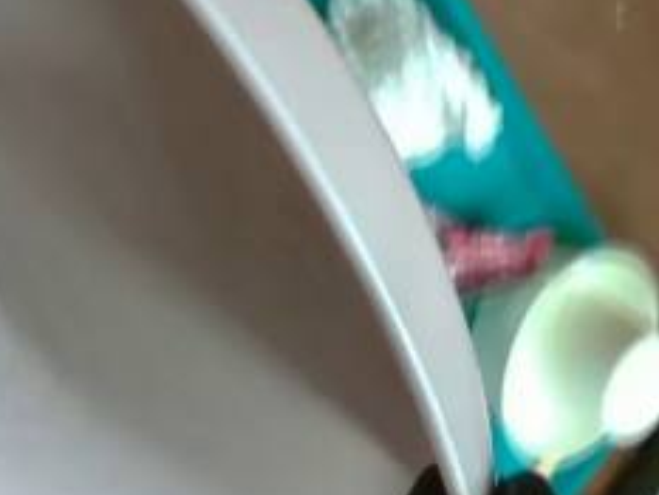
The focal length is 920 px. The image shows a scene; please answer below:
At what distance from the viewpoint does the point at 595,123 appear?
0.501 m

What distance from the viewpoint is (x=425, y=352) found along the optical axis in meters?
0.078

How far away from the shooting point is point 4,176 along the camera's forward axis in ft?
0.436

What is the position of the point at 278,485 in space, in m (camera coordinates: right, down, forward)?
(-0.007, 0.033, 0.136)

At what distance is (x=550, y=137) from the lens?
485 millimetres

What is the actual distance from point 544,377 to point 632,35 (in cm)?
19.7

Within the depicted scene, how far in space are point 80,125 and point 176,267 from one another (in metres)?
0.021

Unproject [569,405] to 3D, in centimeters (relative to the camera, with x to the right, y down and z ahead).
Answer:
(12.4, 8.2, 46.7)

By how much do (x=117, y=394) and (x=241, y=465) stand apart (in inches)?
0.88

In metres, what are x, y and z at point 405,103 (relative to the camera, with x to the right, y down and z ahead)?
(0.032, -0.060, 0.376)

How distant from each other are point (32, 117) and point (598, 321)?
14.98 inches

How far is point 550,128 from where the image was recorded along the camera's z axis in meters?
0.484

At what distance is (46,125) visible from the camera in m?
0.122

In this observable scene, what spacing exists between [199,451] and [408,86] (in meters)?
0.255

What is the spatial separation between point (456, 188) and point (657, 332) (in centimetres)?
12.5

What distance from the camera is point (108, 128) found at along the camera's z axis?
116mm

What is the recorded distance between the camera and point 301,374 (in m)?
0.120

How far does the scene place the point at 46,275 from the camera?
0.140 meters
